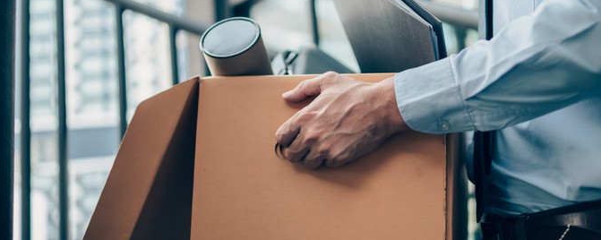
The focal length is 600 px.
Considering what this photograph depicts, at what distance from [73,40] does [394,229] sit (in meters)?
1.13

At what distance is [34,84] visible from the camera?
1.47 m

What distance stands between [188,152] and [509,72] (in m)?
0.47

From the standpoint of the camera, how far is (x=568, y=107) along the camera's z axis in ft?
2.63

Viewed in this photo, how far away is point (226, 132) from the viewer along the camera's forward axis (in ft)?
2.67

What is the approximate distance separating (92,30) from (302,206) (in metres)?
1.68

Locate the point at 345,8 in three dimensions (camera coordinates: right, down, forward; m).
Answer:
(0.08, -0.20, 1.07)

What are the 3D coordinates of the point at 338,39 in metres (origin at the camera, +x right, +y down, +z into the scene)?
(0.16, -0.33, 2.48)

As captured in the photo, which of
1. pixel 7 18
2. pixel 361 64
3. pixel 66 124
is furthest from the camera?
pixel 66 124

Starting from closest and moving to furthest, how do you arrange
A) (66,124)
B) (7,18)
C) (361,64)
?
(7,18) < (361,64) < (66,124)

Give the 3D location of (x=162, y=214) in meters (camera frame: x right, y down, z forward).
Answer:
(-0.21, 0.14, 0.90)

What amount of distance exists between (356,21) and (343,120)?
31 cm

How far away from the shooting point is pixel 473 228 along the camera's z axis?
1507 millimetres

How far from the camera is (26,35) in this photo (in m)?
1.43

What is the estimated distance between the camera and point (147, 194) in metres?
0.82

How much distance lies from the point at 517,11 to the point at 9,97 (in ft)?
2.21

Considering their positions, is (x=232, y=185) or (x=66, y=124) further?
(x=66, y=124)

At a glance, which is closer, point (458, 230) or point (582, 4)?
point (582, 4)

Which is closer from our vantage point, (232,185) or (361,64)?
(232,185)

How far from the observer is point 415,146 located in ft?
2.48

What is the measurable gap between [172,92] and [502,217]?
1.64 ft

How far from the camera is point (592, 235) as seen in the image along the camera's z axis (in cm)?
72

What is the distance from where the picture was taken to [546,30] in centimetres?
68
